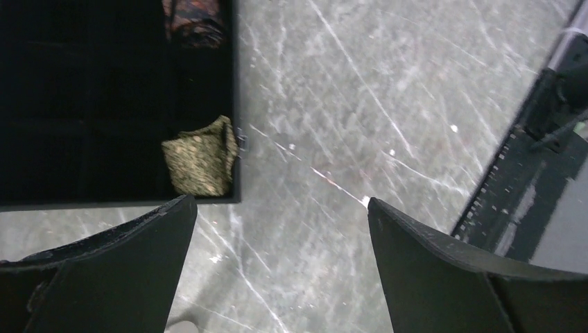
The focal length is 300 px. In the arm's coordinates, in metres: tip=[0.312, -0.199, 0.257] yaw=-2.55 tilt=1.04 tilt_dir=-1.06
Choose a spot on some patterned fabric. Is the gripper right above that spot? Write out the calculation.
Patterned fabric: pixel (201, 152)
Going straight down, the gripper lands at: (263, 208)
Offset right in the picture ≈ -0.067 m
Offset up in the picture ≈ 0.055 m
Picture right, in the arm's axes = (cos(yaw), sin(yaw)) = (cos(-2.55), sin(-2.55)) = (-0.830, -0.558)
Picture up, in the arm's axes = (-sin(yaw), cos(yaw)) = (0.558, -0.830)
Move = offset right × picture right + offset up × picture up = -0.067 × (-0.830, -0.558) + 0.055 × (0.558, -0.830) = (0.086, -0.008) m
Target = tip + move = (0.312, -0.199) + (0.086, -0.008) = (0.398, -0.207) m
Length of the move = √(0.086² + (-0.008)²) = 0.086 m
Lined up (within 0.02 m)? 0.086 ≥ 0.02, so no
